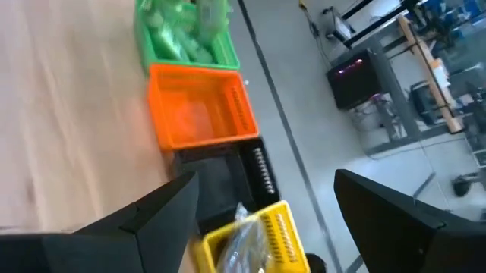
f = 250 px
1. In the wrist view, how should the gripper be shifted to sit in line with the green bin at x=222, y=49?
Left by 2.2 inches, then up by 1.9 inches.
2. Is the orange bin at x=198, y=98 located at the right of the gripper, in this picture?
No.
3. how far in front of the tool tip is the orange bin at x=198, y=98, along the approach
About 12.1 inches.
